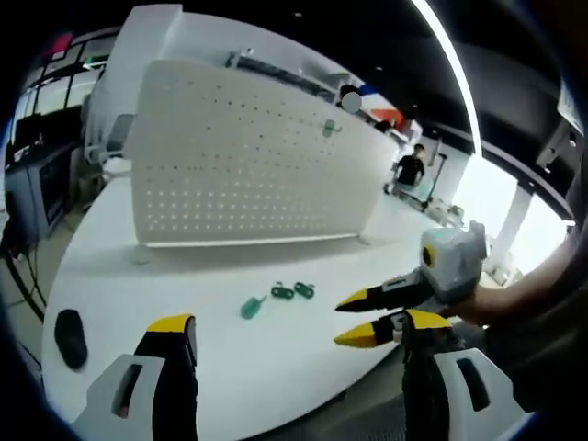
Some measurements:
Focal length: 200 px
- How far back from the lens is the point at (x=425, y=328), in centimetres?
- I'd say 6.8 centimetres.
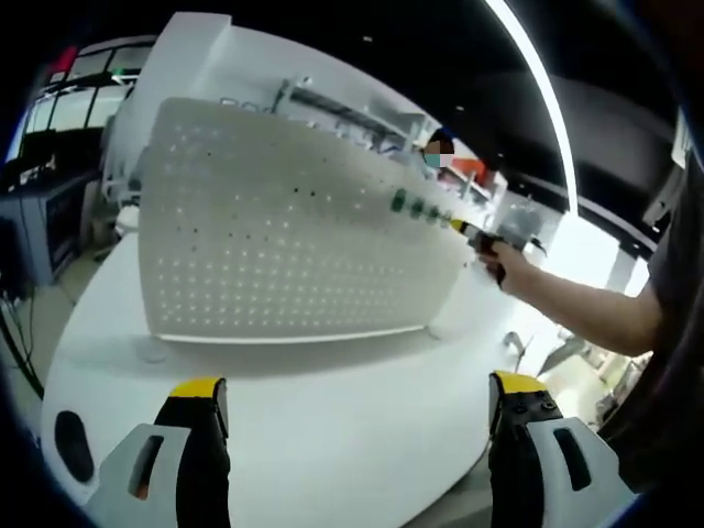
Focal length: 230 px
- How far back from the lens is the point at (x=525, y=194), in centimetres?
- I'd say 408.4 centimetres.
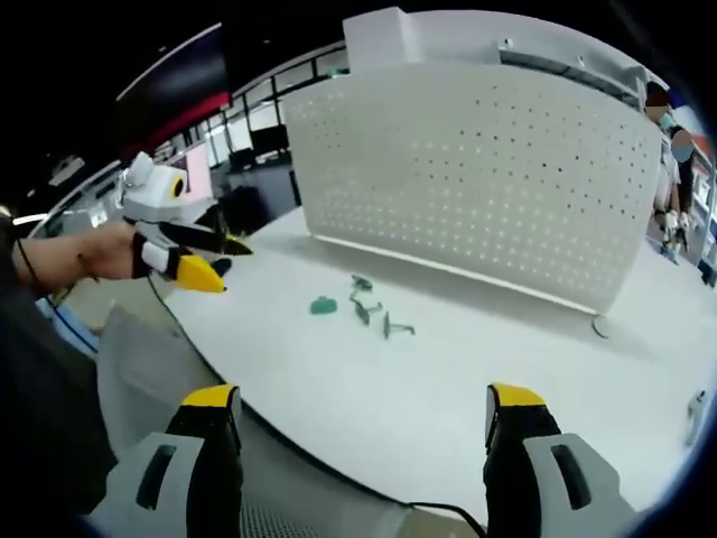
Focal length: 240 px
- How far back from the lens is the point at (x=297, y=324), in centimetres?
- I'd say 37.0 centimetres.
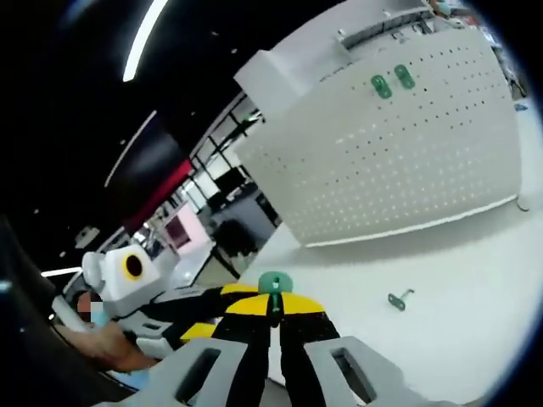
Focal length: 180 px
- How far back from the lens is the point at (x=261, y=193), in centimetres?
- I'd say 257.2 centimetres.
